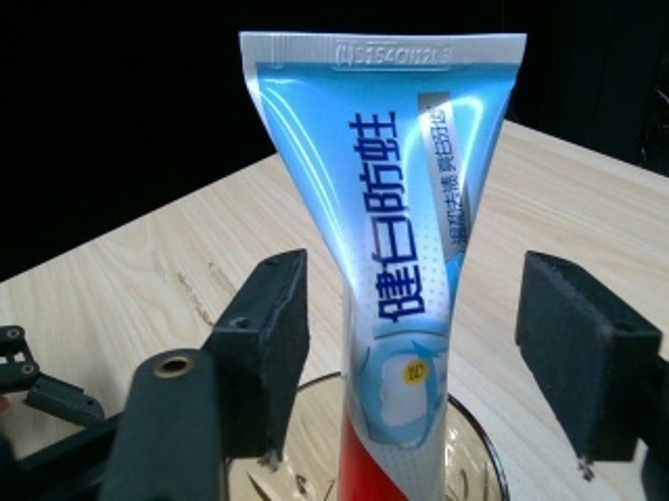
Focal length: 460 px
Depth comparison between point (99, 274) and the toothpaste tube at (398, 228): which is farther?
point (99, 274)
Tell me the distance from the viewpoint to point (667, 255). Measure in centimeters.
27.2 centimeters
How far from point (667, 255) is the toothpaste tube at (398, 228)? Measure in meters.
0.264 meters
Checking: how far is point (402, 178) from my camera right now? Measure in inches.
3.9 inches
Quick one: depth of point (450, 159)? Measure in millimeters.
100 millimeters
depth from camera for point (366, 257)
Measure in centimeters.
9.5 centimeters
